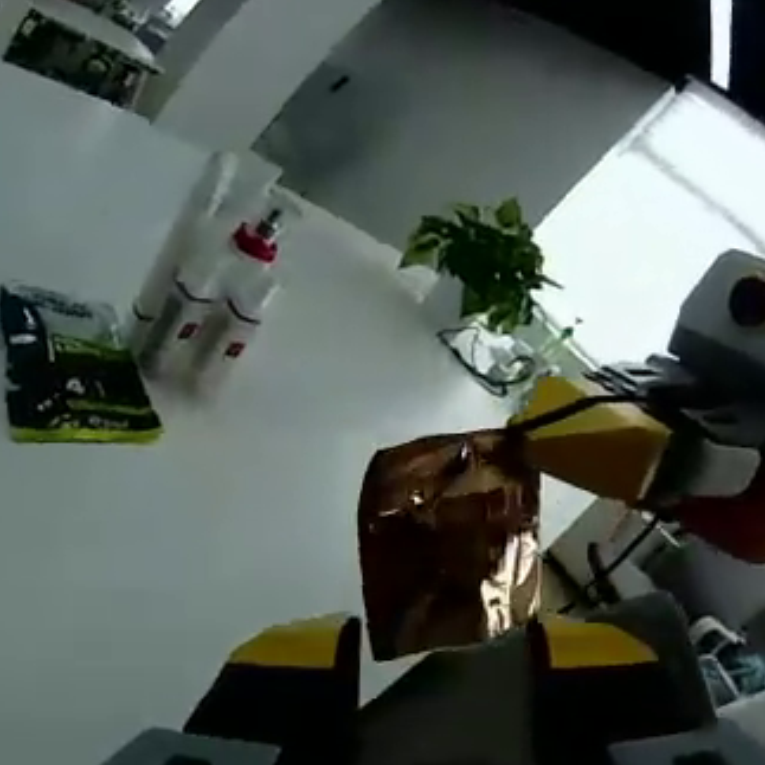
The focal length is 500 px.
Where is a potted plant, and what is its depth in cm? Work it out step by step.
Location: (474, 245)
Edges: (437, 215), (535, 298)
Span in the image = √((535 − 437)² + (298 − 215)²) = 128 px
Real span ≈ 33.1 cm
Distance = focal length × real span / span in the image = 500 × 33.1 / 128 = 129.3 cm
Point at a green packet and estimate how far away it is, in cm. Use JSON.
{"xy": [69, 387], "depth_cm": 27.0}
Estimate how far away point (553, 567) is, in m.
2.356
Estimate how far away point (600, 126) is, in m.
2.499
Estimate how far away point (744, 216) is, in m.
2.214
